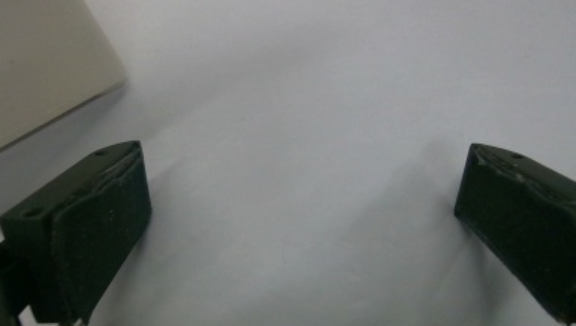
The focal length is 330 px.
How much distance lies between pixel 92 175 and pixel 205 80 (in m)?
0.060

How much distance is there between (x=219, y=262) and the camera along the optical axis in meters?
0.091

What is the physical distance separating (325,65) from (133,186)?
7.9 cm

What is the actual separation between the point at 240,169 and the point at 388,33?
0.265 feet

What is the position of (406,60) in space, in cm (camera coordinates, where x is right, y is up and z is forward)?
(4.5, 3.9, 12.4)

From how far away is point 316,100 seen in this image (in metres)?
0.114

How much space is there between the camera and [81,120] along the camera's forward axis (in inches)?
4.18

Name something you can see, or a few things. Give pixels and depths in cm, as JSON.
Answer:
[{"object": "bare matte mat", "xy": [323, 96], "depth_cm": 11.5}]

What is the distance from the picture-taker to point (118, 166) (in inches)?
2.88

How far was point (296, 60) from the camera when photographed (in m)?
0.121

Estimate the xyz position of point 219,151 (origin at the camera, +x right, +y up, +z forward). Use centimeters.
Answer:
(-2.2, 0.4, 10.5)

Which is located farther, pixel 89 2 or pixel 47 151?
pixel 89 2

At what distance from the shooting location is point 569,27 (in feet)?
0.447

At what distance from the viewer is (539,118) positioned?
0.384 feet

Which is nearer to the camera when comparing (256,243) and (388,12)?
(256,243)

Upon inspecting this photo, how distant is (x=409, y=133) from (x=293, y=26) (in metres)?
0.061

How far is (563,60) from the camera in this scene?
12.9 cm
